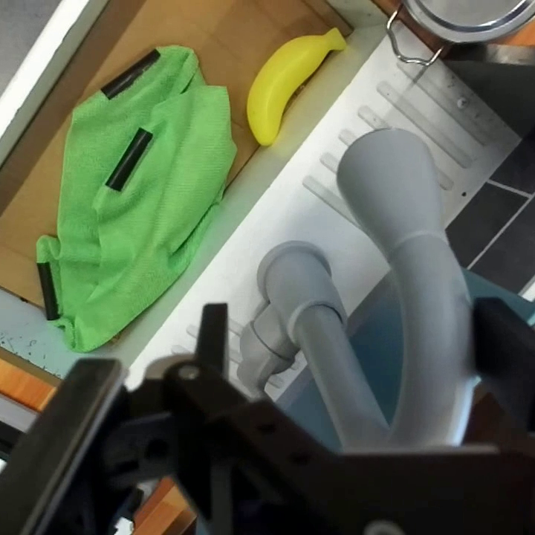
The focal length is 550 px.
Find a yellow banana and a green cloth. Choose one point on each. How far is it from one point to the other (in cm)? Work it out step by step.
Yellow banana: at (287, 81), depth ≈ 40.7 cm
Green cloth: at (150, 200), depth ≈ 40.5 cm
Gap in the image plane ≈ 13.6 cm
Depth gap = 40.7 − 40.5 = 0.2 cm
Total distance = √(gap in the image plane² + depth gap²) = √(13.6² + 0.2²) = 13.6 cm
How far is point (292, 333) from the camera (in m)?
0.30
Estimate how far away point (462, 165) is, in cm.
36.4
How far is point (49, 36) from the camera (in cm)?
31.8
